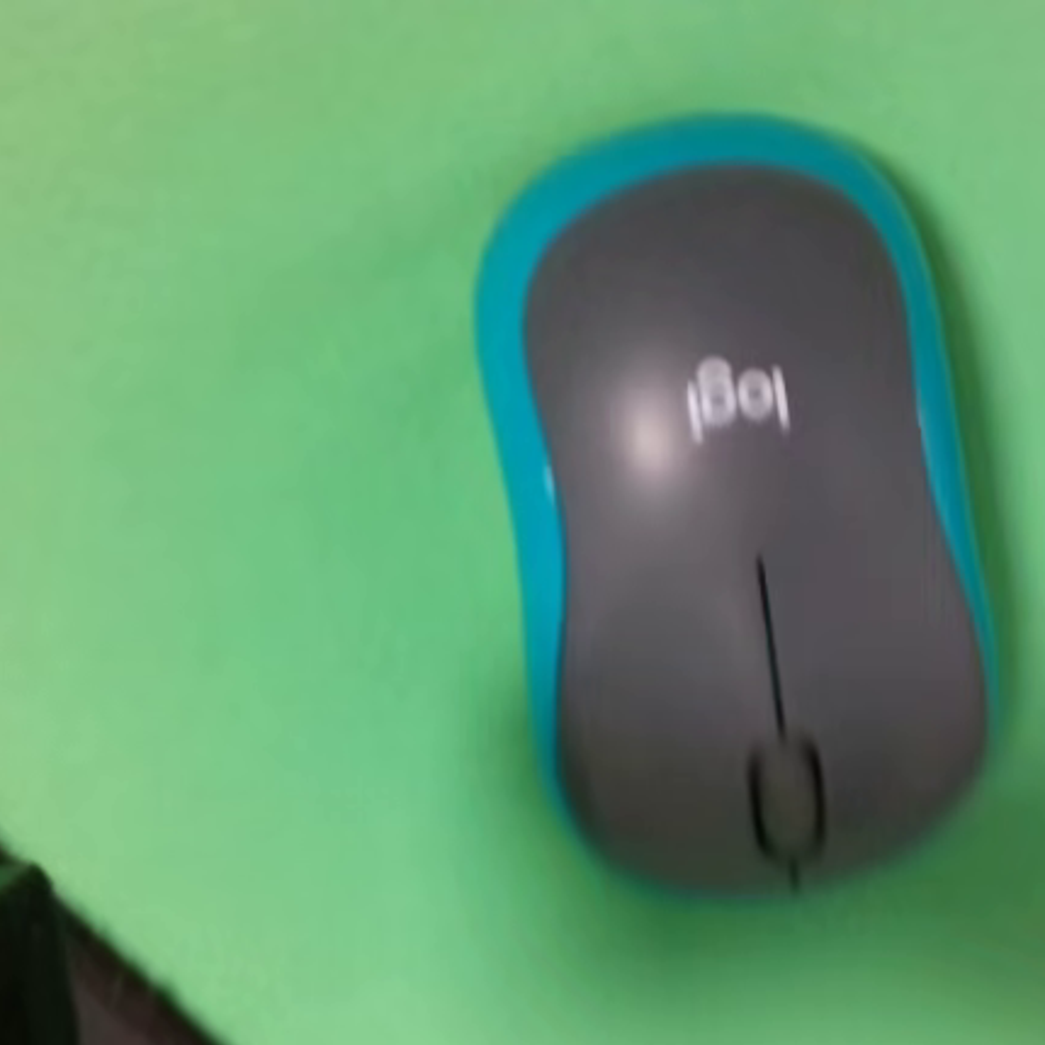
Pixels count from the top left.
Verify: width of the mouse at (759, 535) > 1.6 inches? Yes.
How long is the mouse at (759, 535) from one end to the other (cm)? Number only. 10
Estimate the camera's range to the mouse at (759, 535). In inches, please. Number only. 6
